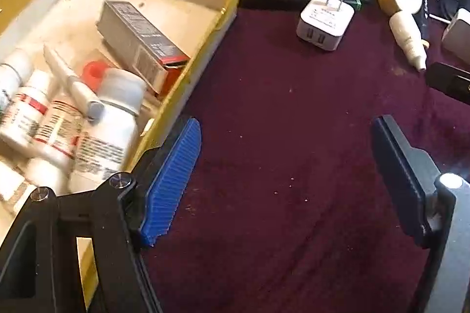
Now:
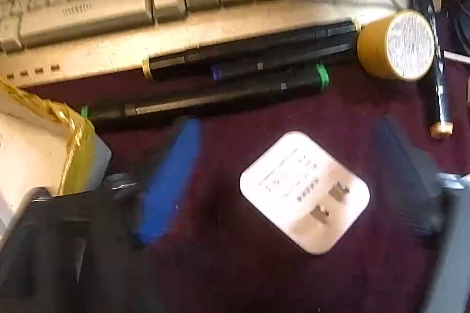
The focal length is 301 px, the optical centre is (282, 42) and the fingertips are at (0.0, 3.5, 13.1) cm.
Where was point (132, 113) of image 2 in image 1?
out of view
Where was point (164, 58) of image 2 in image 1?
out of view
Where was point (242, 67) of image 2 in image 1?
out of view
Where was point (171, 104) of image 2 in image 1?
out of view
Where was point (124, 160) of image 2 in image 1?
[240, 23]
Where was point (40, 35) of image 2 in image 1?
out of view
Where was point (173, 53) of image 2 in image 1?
out of view
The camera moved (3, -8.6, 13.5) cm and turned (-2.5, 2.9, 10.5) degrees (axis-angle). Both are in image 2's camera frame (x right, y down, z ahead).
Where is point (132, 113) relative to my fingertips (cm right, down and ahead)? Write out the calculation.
Match in image 1: out of view, so can't triangulate
Depth by eye ≈ 14.3 cm
Right of the camera ≈ -8.1 cm
Down from the camera ≈ 3.8 cm
From the fingertips = (right, down, depth) − fingertips = (-8.1, 3.8, 14.3) − (0.0, 3.5, 13.1) = (-8.1, 0.3, 1.2) cm
Is that point where the fingertips would close? no
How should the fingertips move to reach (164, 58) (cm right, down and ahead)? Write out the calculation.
Match in image 1: out of view, so can't triangulate
Depth by eye ≈ 16.6 cm
Right of the camera ≈ -6.9 cm
Down from the camera ≈ 0.9 cm
From the fingertips = (right, down, depth) − fingertips = (-6.9, 0.9, 16.6) − (0.0, 3.5, 13.1) = (-6.9, -2.6, 3.5) cm
Is that point where the fingertips would close? no
